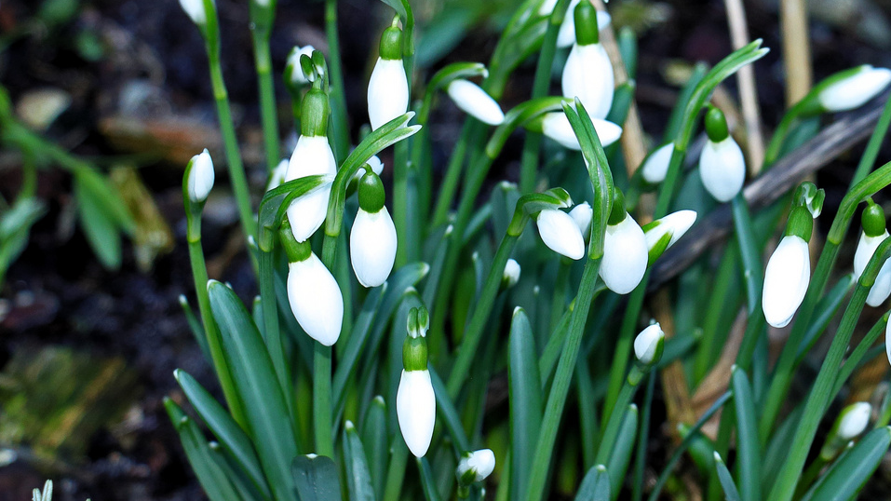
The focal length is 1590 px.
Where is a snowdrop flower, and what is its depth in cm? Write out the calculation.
Location: (312, 166)
Opposite edges: (306, 238), (317, 86)
Apparent size = √((317 − 306)² + (238 − 86)²) = 152 px
Real size ≈ 3.3 cm
Depth = focal length × real size / apparent size = 1590 × 3.3 / 152 = 34.5 cm
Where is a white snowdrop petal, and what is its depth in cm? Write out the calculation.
Location: (315, 300)
Opposite edges: (302, 260), (330, 345)
Apparent size = √((330 − 302)² + (345 − 260)²) = 89 px
Real size ≈ 1.9 cm
Depth = focal length × real size / apparent size = 1590 × 1.9 / 89 = 33.9 cm
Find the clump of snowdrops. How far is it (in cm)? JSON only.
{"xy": [534, 318], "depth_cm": 42.2}
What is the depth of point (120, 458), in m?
0.52
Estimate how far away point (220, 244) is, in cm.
61.3
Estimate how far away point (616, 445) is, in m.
0.40
